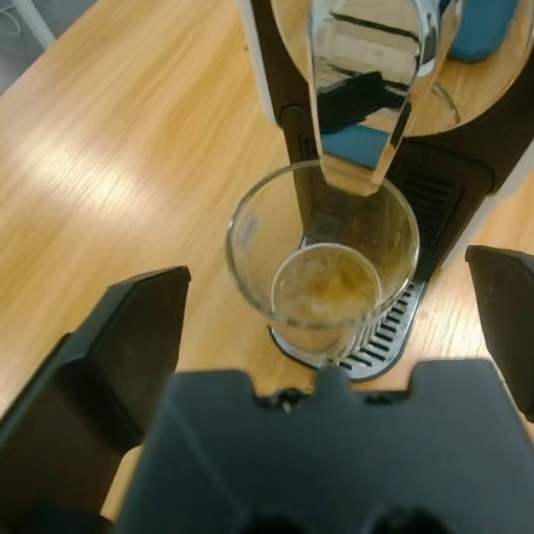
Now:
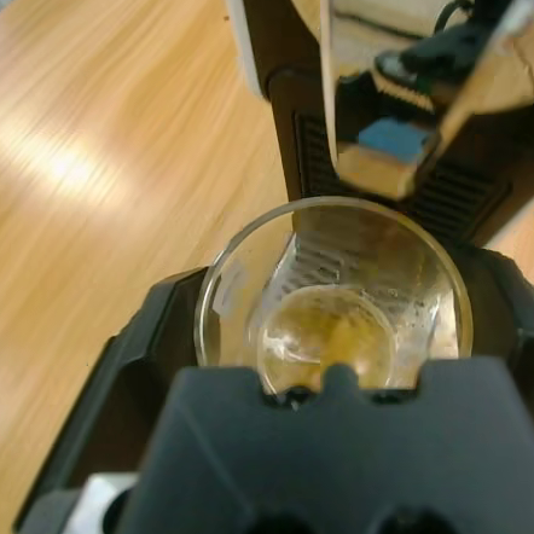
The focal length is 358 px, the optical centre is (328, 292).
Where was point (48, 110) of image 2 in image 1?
[96, 132]
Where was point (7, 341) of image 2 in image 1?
[67, 325]
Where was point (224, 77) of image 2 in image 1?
[245, 101]
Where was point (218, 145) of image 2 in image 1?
[240, 159]
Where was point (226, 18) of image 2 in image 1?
[246, 48]
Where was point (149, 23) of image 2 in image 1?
[179, 55]
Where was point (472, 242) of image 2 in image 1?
[448, 233]
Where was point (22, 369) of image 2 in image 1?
hidden
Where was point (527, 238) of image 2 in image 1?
[512, 234]
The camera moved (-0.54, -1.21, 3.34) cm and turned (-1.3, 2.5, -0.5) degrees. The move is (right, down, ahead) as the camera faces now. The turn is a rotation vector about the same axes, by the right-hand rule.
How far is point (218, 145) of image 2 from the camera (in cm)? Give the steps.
In image 1: (240, 159)
Lens distortion: small
Corrected for the turn = (240, 159) rotated by (1.3, -2.5, 0.5) degrees = (224, 147)
Shift in x = 224 − 218 = 6 px, too small to triangulate
Depth by eye ≈ 24.5 cm
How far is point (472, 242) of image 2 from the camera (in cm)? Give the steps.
In image 1: (448, 233)
Lens distortion: small
Corrected for the turn = (448, 233) rotated by (1.3, -2.5, 0.5) degrees = (432, 226)
Shift in x = 432 − 472 = -40 px
Pixels from centre = 432 − 328 = 104 px
Depth = (focal length × move right − pixels from centre × move ahead) ÷ shift = (358 × (-0.54) − 104 × 3.34) ÷ (-40) = (-193.32 − 347.36) ÷ (-40) = -540.68 ÷ (-40) = 13.5 cm
